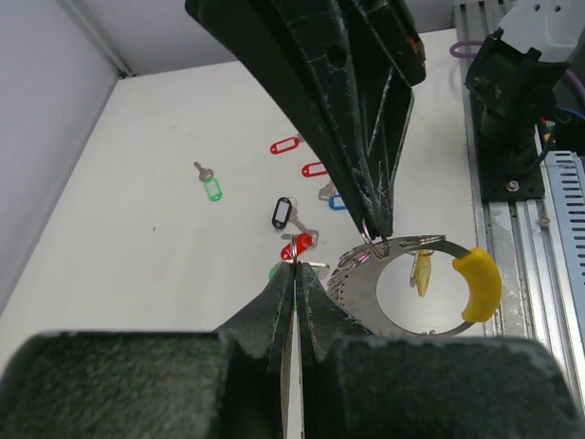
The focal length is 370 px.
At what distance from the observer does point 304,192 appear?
54.2 centimetres

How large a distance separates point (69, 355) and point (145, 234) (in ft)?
1.955

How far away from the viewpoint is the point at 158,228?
0.588 meters

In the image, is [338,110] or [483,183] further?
[483,183]

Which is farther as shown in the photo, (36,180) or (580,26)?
(36,180)

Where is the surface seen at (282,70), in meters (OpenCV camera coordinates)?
(-0.004, -0.061, 0.153)

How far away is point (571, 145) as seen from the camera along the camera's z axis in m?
0.468

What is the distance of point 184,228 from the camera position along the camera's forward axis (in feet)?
1.881

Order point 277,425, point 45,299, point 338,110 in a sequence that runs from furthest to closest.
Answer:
1. point 45,299
2. point 338,110
3. point 277,425

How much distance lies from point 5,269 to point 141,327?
1.003ft

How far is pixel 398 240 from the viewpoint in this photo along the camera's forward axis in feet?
0.580

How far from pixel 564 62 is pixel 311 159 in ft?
1.059

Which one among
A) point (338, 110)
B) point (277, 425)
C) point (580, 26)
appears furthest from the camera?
point (580, 26)

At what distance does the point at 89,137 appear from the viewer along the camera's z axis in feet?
2.540

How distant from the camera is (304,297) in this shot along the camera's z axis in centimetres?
10.4

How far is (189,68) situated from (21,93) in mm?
305

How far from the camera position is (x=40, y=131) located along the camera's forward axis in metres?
0.692

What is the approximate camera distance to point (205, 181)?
1.999 ft

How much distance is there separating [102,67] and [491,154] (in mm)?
811

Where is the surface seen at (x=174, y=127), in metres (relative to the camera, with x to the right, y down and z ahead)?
(-0.220, -0.172, 0.699)

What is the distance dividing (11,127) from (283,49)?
2.291 ft

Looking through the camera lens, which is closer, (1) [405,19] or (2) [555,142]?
(1) [405,19]

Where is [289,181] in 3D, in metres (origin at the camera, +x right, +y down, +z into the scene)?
(-0.004, -0.057, 0.560)
